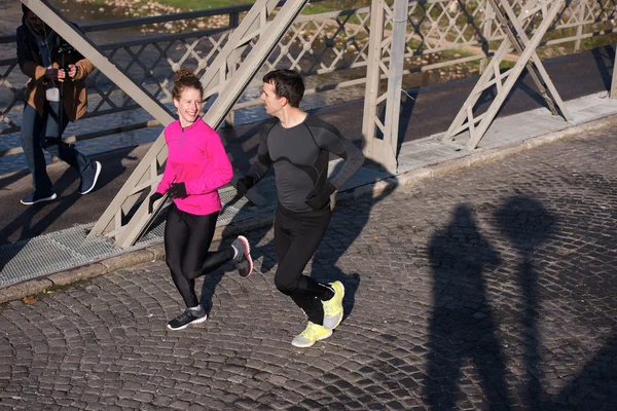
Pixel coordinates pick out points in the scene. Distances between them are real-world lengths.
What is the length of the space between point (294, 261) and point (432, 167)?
172 inches

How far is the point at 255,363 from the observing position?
6227 mm

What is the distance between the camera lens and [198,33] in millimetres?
11523

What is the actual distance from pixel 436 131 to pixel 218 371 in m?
6.71

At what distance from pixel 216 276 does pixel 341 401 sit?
2.17m

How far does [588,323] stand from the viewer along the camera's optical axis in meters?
6.84

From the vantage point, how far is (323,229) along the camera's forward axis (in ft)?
20.4

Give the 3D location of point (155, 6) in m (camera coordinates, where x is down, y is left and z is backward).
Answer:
(-5.65, 4.34, -25.50)

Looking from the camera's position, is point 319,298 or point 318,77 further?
point 318,77

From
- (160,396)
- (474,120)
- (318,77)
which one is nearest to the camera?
(160,396)

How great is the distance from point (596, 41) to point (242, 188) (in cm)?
1509

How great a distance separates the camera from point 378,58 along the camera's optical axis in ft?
31.8

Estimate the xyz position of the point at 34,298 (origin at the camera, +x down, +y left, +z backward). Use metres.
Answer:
(0.74, 2.19, -7.16)

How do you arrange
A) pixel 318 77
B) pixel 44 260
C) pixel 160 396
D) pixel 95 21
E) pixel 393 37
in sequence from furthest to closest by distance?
pixel 95 21, pixel 318 77, pixel 393 37, pixel 44 260, pixel 160 396

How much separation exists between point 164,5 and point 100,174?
1649cm

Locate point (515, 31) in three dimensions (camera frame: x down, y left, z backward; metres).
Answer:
(-2.20, -2.62, -11.34)

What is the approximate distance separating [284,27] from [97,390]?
3471 millimetres

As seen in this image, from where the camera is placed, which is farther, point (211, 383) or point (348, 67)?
point (348, 67)

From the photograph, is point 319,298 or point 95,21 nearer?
point 319,298

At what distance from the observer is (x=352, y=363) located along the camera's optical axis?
6.23 meters

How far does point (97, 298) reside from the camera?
283 inches

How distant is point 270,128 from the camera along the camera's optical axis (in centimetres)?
617

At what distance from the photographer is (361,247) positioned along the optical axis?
8266 millimetres
